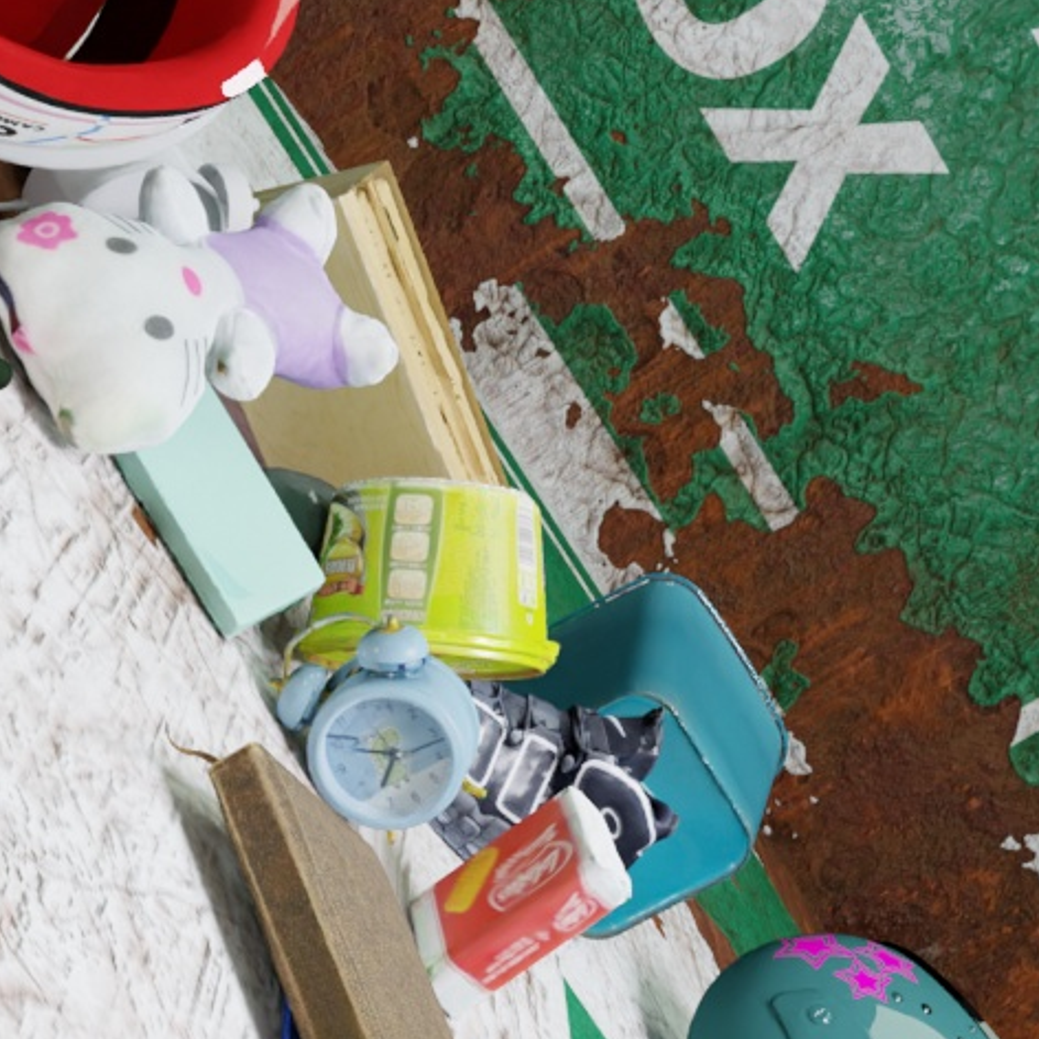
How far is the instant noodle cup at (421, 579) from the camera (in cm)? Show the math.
Endpoints: (289, 644), (557, 644)
Real size ≈ 15.0 cm
Size in the image = 557 − 289 = 268 px
Focal length ≈ 2020 px
Distance from the camera = focal length × real size / size in the image = 2020 × 15.0 / 268 = 113.1 cm
